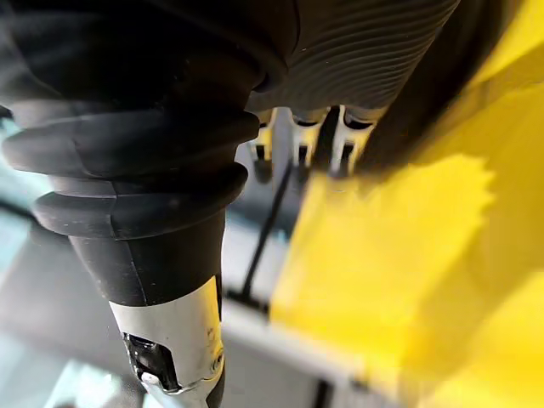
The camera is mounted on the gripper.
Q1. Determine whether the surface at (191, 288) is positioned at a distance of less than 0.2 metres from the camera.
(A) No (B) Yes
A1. (B)

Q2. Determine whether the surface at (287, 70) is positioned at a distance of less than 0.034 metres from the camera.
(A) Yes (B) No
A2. (B)

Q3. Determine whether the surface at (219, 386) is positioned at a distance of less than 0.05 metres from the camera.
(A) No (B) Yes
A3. (A)

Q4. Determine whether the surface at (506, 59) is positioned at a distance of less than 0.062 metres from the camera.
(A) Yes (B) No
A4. (B)

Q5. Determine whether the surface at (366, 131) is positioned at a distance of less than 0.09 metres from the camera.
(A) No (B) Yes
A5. (A)

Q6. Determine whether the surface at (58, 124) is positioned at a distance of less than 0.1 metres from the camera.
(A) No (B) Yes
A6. (B)

